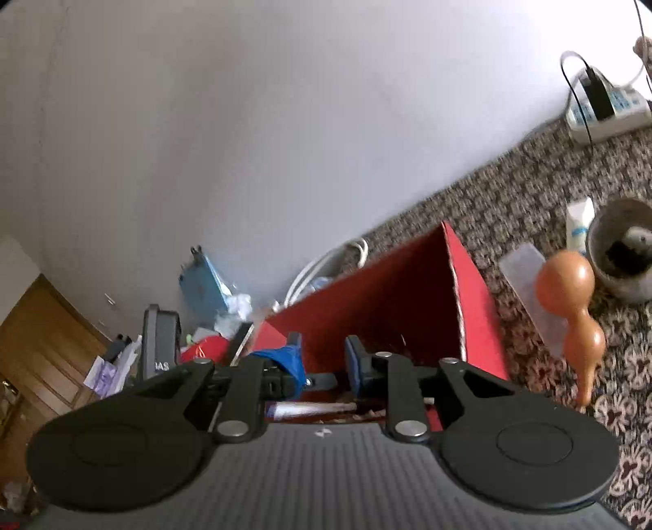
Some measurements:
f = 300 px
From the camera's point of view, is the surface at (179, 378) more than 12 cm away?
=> No
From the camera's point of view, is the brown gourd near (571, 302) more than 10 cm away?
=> Yes
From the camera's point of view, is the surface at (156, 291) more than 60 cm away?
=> Yes
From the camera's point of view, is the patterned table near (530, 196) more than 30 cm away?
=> Yes
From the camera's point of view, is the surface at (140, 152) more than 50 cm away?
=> Yes
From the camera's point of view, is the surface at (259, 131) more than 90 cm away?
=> No
